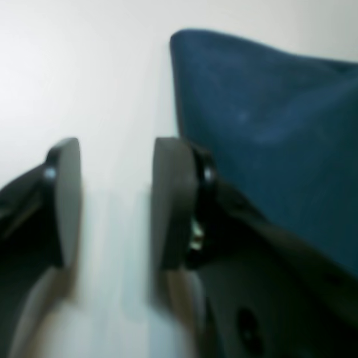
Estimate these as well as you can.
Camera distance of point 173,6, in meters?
0.159 meters.
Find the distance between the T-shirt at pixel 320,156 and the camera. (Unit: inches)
It's roughly 6.1 inches from the lens.
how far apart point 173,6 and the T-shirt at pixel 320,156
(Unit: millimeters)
About 102 millimeters, straight-line.
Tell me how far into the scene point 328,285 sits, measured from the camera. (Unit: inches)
It's 2.4 inches away.
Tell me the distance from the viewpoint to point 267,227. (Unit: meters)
Depth: 0.075 meters.
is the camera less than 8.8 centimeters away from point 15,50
no
